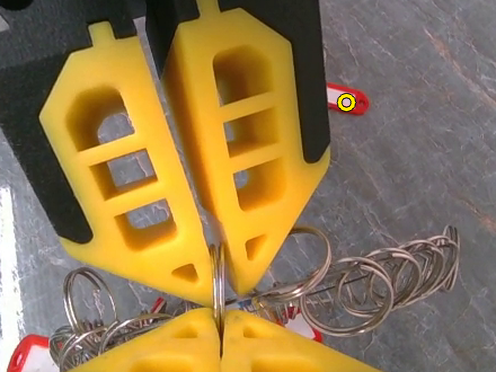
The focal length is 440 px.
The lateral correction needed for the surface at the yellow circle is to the right.
